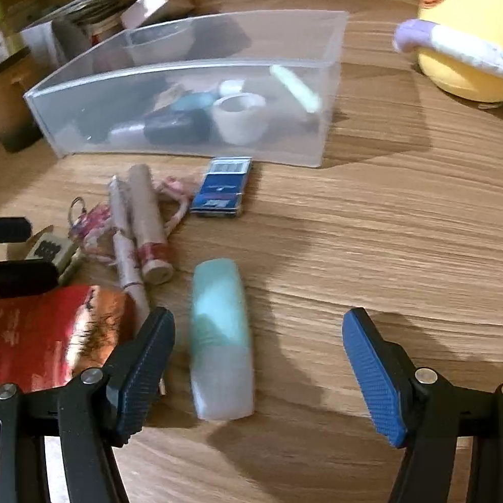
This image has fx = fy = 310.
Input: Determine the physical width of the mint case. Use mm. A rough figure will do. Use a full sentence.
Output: The physical width of the mint case comes out to 25 mm.
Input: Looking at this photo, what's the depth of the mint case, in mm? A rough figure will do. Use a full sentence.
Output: The picture puts the mint case at a depth of 116 mm.
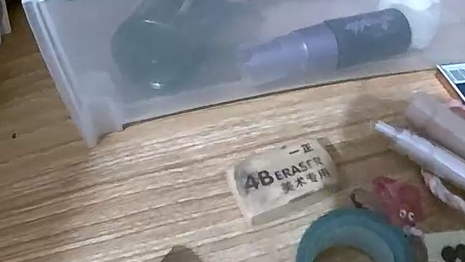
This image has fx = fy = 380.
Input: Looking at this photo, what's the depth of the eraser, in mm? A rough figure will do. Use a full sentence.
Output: The picture puts the eraser at a depth of 140 mm.
